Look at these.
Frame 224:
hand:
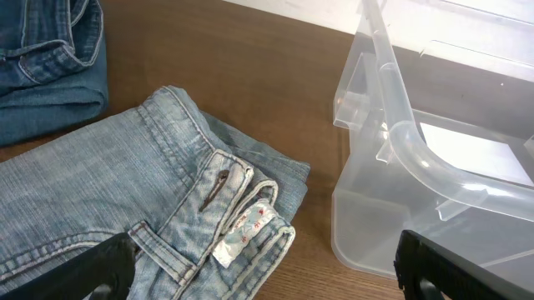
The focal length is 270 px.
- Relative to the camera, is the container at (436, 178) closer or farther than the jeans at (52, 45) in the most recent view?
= closer
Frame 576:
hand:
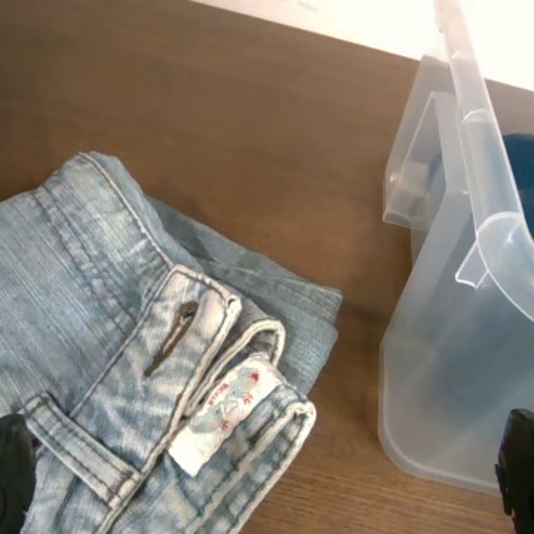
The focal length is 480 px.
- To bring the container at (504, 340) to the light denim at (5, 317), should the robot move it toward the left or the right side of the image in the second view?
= left
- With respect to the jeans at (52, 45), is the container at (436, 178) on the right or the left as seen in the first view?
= right
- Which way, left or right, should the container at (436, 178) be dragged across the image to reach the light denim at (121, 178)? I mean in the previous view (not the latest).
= left
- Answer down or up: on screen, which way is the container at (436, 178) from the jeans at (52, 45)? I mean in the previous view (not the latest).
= down
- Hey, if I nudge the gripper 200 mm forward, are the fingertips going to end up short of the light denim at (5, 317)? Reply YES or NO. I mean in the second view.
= NO.
